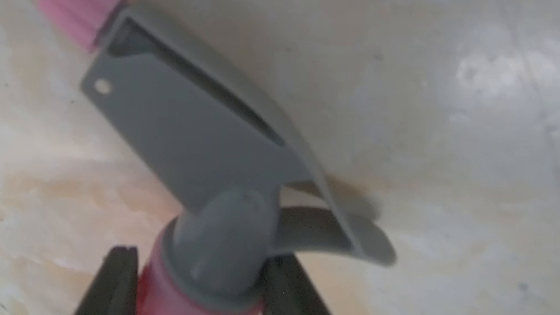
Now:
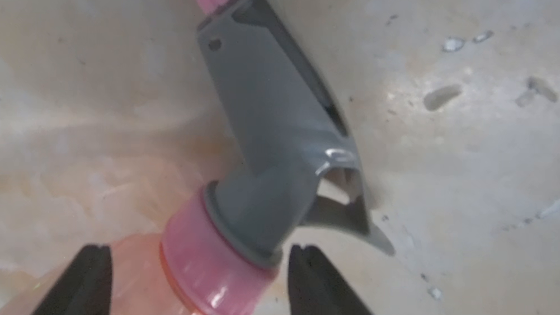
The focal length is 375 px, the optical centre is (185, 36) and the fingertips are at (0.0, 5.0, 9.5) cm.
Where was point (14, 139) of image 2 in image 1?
[88, 145]
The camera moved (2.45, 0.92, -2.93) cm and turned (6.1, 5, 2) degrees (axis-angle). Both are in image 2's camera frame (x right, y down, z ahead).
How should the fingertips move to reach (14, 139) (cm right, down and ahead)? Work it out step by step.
Same point in image 1: (88, 145)
Lens distortion: small
Corrected for the turn = (88, 145) rotated by (-6.1, -5, -2) degrees = (52, 198)
Shift in y = 198 − 139 = 59 px
Pixels from centre = 198 − 36 = 162 px
Depth = (focal length × move down − pixels from centre × move ahead) ÷ shift = (375 × 0.92 − 162 × (-2.93)) ÷ 59 = (345 − (-474.66)) ÷ 59 = 819.66 ÷ 59 = 13.9 cm
Right of the camera ≈ -6.3 cm
Down from the camera ≈ 3.6 cm
Offset = (right, down, depth) − fingertips = (-6.3, 3.6, 13.9) − (0.0, 5.0, 9.5) = (-6.3, -1.4, 4.4) cm
Between the fingers? no
